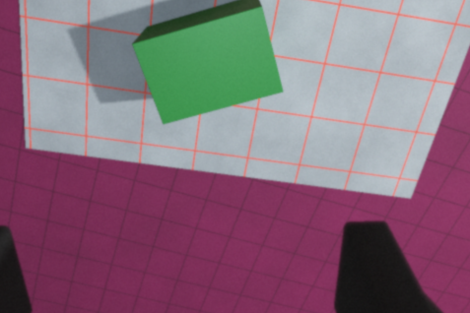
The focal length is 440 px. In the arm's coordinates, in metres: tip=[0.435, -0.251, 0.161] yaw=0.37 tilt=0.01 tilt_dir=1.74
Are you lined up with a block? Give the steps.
Block: pixel (209, 60)
Where the gripper would land: (211, 53)
Error right in the picture ≈ -0.001 m
Error up in the picture ≈ -0.004 m
Picture right, in the arm's axes = (cos(yaw), sin(yaw)) = (cos(0.37), sin(0.37)) = (0.932, 0.362)
Picture up, in the arm's axes = (-sin(yaw), cos(yaw)) = (-0.362, 0.932)
Move = error right · picture right + error up · picture up = -0.001 · (0.932, 0.362) + (-0.004) · (-0.362, 0.932) = (0.001, -0.004) m
Target = tip + move = (0.435, -0.251) + (0.001, -0.004) = (0.436, -0.255) m
Distance to move = √(0.001² + (-0.004)²) = 0.004 m
Lined up (within 0.02 m)? 0.004 < 0.02, so yes
